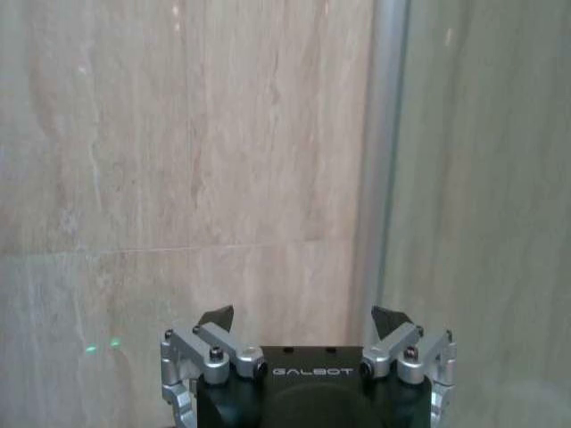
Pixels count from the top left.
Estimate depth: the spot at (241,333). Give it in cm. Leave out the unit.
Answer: 48.8
